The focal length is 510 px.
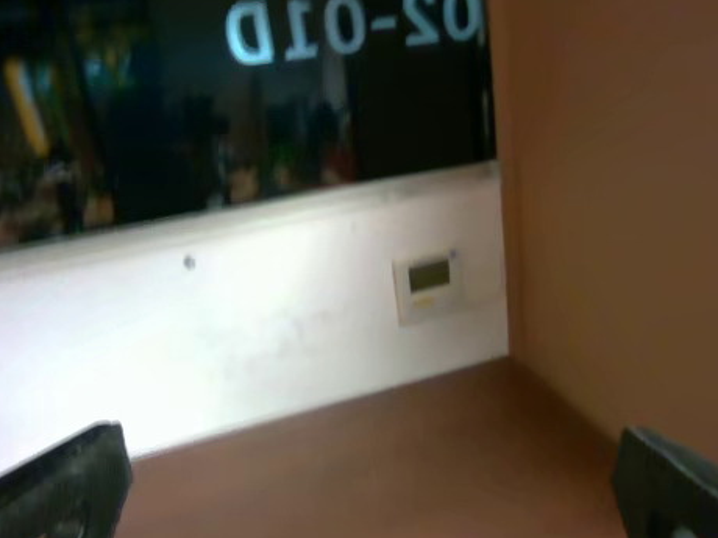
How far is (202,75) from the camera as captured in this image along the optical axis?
75.5cm

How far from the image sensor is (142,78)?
73.6cm

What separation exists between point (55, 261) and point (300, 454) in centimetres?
49.7

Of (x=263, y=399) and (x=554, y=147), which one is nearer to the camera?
(x=554, y=147)

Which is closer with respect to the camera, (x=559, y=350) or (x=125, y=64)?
(x=125, y=64)

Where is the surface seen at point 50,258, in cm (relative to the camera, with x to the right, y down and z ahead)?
(-46.9, -1.7, 77.0)

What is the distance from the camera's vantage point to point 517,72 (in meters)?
0.814

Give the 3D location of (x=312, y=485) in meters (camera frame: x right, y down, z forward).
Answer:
(-0.071, 0.336, 0.788)

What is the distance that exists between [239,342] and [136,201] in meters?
0.288

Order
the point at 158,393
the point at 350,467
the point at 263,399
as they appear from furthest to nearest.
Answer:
the point at 263,399 → the point at 158,393 → the point at 350,467

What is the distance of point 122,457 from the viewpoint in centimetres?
9.5

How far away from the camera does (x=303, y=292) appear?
0.890 meters

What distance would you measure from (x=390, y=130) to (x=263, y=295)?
0.356 metres

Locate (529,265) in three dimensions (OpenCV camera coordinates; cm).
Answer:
(31.1, -0.6, 91.8)

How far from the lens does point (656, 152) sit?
58.6 cm

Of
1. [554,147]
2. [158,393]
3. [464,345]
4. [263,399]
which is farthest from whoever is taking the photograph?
[464,345]

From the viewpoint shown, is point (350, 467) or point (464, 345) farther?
point (464, 345)

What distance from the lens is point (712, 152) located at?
0.517m

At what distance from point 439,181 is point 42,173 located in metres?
0.625

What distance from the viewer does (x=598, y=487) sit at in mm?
715

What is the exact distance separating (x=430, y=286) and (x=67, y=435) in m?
0.679

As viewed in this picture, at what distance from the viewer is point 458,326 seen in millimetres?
1001

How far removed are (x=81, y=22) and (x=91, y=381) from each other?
549mm
